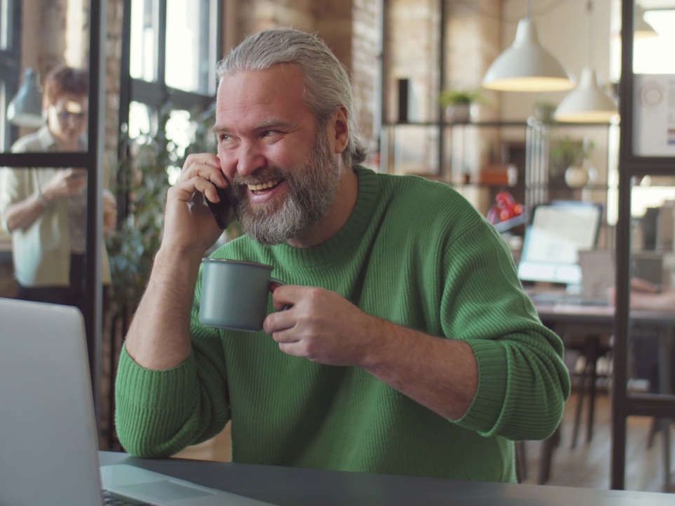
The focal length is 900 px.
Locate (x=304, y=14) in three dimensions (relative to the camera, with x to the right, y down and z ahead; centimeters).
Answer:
(-23, -171, 647)

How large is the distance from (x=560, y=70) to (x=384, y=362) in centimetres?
374

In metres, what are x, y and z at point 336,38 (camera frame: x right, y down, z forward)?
(-0.01, -1.61, 6.77)

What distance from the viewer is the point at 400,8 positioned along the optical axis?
8157 millimetres

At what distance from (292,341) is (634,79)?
1163mm

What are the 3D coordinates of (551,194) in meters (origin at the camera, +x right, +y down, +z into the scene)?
(2.11, -0.58, 8.91)

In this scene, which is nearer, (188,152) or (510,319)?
(510,319)

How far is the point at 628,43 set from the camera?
6.23ft

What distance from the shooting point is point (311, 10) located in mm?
6625

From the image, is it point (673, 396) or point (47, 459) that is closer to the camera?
point (47, 459)

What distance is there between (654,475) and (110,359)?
2408 millimetres

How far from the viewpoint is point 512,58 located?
467cm

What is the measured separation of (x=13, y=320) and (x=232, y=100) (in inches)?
25.0

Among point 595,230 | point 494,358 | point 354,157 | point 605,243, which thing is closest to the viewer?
point 494,358

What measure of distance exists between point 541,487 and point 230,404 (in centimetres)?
58

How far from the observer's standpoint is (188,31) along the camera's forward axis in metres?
5.39

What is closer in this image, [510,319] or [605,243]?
[510,319]

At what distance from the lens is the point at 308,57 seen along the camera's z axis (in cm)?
144

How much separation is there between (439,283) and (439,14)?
7.51 meters

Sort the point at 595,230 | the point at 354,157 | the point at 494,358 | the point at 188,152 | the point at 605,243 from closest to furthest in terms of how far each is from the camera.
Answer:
1. the point at 494,358
2. the point at 354,157
3. the point at 188,152
4. the point at 595,230
5. the point at 605,243

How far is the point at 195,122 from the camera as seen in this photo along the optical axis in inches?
163

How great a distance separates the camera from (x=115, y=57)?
419 centimetres

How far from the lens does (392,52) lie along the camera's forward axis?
26.8 feet
